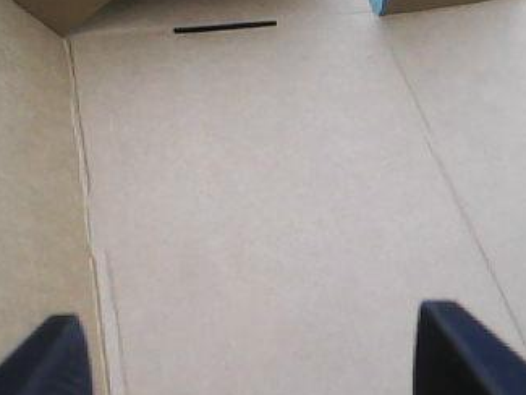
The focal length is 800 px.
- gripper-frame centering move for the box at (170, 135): 36 millimeters left, then 61 millimeters down.
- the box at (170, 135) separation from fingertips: 288 millimeters.
